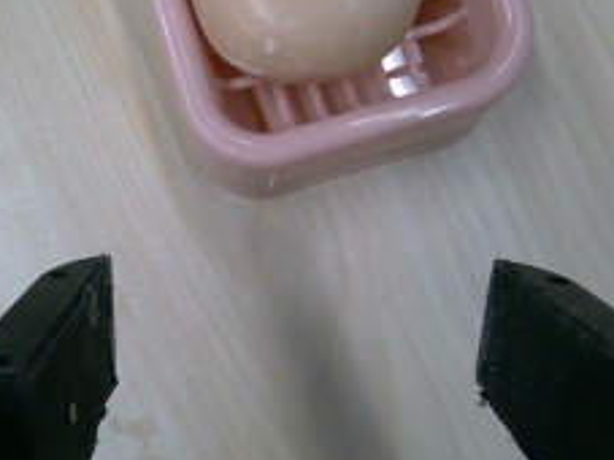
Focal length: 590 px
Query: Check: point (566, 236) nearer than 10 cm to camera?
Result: No.
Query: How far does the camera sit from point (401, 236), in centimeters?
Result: 17.0 cm.
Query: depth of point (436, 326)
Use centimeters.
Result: 16.9 cm.
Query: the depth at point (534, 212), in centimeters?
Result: 17.4 cm.
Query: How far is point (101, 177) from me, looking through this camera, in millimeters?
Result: 163 mm.
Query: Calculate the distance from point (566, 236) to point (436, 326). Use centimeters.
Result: 4.5 cm.
